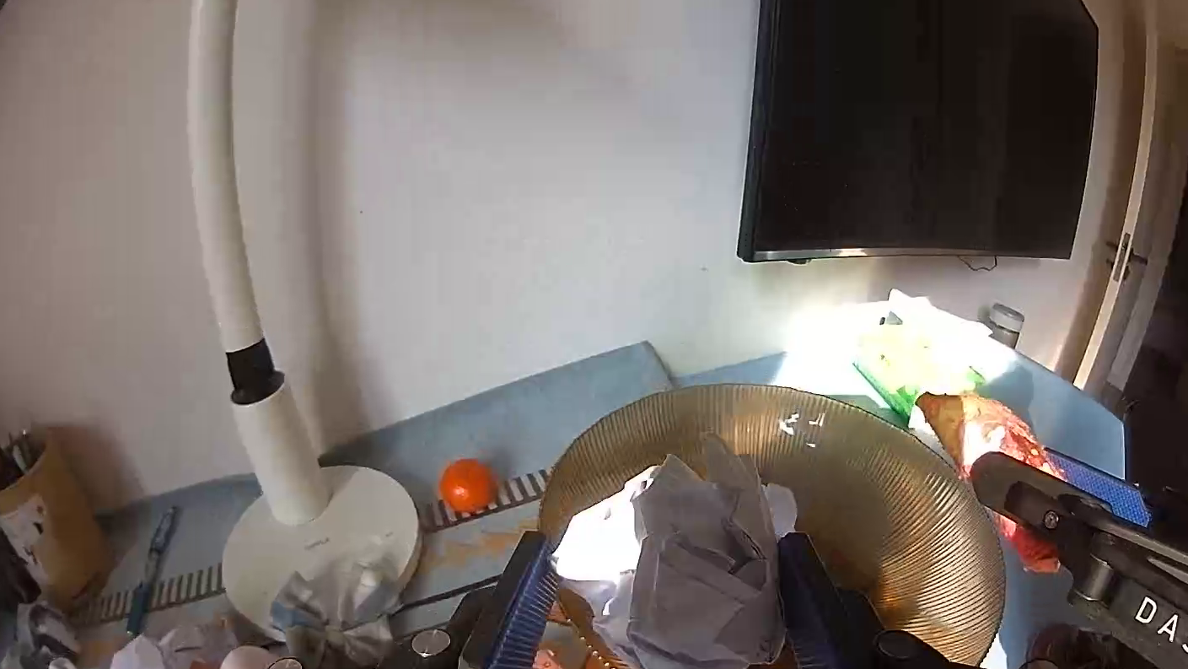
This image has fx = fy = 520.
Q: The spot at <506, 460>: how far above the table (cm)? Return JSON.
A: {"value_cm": 0.0}
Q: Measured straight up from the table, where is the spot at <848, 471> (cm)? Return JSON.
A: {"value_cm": 3.5}
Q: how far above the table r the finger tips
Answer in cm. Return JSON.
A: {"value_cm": 16.5}
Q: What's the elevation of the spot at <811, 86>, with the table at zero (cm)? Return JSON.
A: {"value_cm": 30.2}
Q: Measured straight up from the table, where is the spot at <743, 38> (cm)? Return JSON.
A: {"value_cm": 34.8}
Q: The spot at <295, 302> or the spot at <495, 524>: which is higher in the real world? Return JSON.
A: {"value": "spot at <295, 302>"}
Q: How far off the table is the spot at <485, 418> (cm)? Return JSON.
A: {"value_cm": 2.1}
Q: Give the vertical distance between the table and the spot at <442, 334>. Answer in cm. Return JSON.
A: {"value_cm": 9.5}
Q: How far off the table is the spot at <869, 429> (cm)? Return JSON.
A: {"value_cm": 6.6}
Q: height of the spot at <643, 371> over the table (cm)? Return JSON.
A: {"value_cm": 3.2}
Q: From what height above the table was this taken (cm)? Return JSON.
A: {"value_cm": 26.5}
